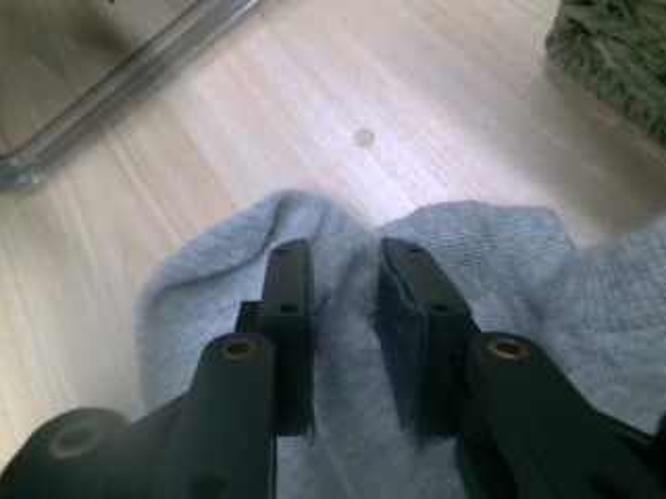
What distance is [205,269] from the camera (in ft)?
0.414

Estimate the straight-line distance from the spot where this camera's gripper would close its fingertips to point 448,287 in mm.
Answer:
38

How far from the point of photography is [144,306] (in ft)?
0.423

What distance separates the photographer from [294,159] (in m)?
0.135

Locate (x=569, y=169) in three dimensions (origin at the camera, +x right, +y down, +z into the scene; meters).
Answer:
(0.058, -0.020, 0.115)

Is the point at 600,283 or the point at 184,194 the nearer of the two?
the point at 600,283

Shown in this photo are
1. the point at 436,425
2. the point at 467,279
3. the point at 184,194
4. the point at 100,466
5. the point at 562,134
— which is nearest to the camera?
the point at 100,466

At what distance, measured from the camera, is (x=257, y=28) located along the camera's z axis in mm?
155

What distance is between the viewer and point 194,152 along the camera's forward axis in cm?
14.5

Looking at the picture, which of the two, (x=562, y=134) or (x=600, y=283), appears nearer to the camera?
(x=600, y=283)

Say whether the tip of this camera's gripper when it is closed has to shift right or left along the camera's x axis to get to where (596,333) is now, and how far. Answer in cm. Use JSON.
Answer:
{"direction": "right", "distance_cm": 4.6}

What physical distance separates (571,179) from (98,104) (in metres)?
0.152

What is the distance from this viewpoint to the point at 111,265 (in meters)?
0.140

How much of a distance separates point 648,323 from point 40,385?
0.157m

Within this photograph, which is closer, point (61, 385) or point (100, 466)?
point (100, 466)

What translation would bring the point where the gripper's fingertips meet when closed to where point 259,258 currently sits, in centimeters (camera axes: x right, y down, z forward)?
(-2.2, -0.5, 1.2)

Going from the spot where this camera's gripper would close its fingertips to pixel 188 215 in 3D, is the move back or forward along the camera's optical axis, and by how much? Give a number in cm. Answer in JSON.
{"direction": "forward", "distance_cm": 2.6}

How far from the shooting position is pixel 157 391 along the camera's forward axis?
10.6 cm

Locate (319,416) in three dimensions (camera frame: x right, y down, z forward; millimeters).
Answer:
(-3, 38, 103)

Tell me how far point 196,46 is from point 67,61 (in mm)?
60

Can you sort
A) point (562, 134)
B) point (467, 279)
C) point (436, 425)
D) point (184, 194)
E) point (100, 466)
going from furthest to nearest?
1. point (184, 194)
2. point (562, 134)
3. point (467, 279)
4. point (436, 425)
5. point (100, 466)

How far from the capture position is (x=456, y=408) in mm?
74

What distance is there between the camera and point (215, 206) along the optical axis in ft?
0.450

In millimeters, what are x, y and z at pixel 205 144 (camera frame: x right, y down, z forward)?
(-42, -35, 145)

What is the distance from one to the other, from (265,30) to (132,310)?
104 millimetres

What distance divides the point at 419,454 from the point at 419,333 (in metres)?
0.032

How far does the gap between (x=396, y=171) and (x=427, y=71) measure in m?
0.033
